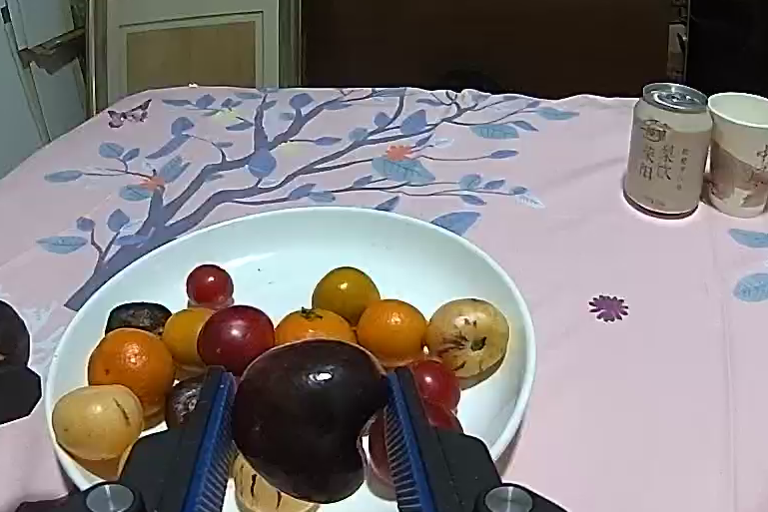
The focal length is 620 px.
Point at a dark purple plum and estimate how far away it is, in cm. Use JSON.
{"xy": [305, 403], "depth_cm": 10.8}
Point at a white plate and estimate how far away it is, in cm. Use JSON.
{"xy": [277, 255], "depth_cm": 41.2}
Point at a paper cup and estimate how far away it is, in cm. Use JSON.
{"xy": [743, 174], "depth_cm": 38.7}
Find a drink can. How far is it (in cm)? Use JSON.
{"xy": [670, 133], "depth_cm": 38.8}
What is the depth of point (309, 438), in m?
0.107
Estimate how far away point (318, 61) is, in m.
1.425
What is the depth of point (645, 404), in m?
0.279
